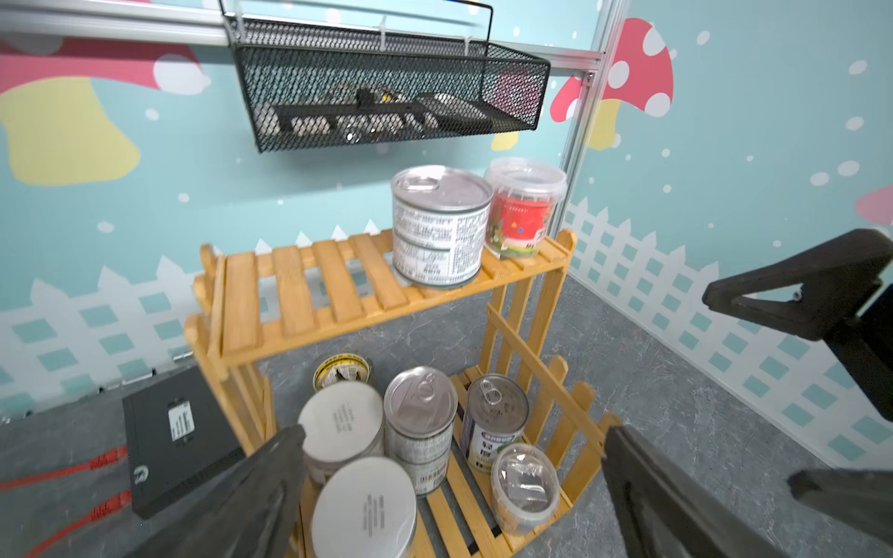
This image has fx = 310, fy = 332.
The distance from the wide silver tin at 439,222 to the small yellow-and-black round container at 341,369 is 374 millimeters.
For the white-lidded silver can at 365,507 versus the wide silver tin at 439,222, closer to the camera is the wide silver tin.
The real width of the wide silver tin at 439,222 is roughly 67 millimeters.
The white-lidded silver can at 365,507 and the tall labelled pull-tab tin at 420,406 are 90 millimeters apart.
